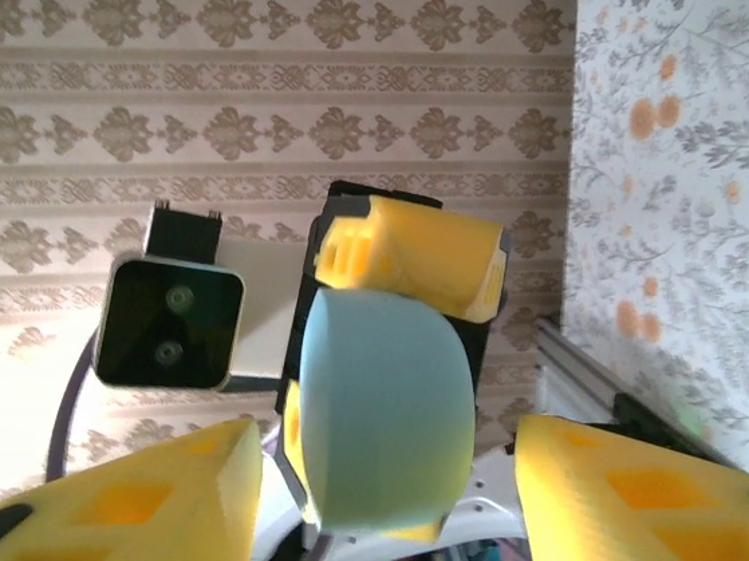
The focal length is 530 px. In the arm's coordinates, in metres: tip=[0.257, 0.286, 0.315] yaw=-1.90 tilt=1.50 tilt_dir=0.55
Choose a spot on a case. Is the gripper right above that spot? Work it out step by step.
Case: pixel (379, 415)
Going straight down, the gripper lands at: (399, 440)
Error right in the picture ≈ 0.006 m (as if seen from straight overhead; perspective puts the point's pixel left of the landing spot)
Error up in the picture ≈ 0.005 m
Picture right, in the arm's axes = (cos(yaw), sin(yaw)) = (cos(-1.90), sin(-1.90)) = (-0.323, -0.946)
Picture up, in the arm's axes = (-sin(yaw), cos(yaw)) = (0.946, -0.323)
Move = error right * picture right + error up * picture up = 0.006 * (-0.323, -0.946) + 0.005 * (0.946, -0.323) = (0.003, -0.007) m
Goal = tip + move = (0.257, 0.286) + (0.003, -0.007) = (0.260, 0.279) m
Distance to move = sqrt(0.003^2 + (-0.007)^2) = 0.008 m
Lined up (within 0.02 m)? 0.008 < 0.02, so yes
